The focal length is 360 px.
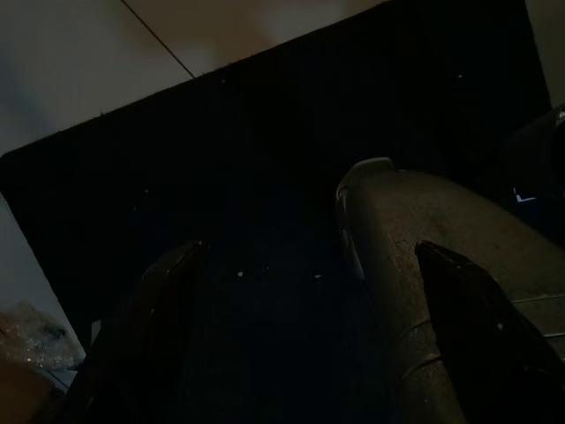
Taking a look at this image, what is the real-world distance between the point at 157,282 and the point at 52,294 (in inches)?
29.14

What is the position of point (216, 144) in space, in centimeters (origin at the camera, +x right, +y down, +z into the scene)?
(-12.0, -11.5, 61.9)

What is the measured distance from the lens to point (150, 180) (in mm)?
626

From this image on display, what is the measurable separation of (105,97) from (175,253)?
1.998ft

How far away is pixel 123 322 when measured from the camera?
7.2cm

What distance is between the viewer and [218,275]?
649mm

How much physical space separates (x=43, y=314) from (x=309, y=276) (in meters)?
0.518

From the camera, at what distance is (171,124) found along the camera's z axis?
61.5 centimetres

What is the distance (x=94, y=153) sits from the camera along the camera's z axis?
0.621 meters

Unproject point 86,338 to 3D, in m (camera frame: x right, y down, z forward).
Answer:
(-0.392, 0.250, 0.694)

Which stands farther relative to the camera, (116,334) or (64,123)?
(64,123)

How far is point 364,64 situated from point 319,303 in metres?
0.431

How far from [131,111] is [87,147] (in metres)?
0.101

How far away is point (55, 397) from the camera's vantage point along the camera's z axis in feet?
2.389

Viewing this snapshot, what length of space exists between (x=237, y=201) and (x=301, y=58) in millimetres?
267

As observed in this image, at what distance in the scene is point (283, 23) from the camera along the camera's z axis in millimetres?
590

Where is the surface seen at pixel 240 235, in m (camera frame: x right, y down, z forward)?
(-0.081, 0.043, 0.639)

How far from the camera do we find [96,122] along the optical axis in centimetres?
61.3

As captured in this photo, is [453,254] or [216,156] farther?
[216,156]

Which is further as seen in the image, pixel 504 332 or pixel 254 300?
pixel 254 300

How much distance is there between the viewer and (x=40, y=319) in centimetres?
68.5
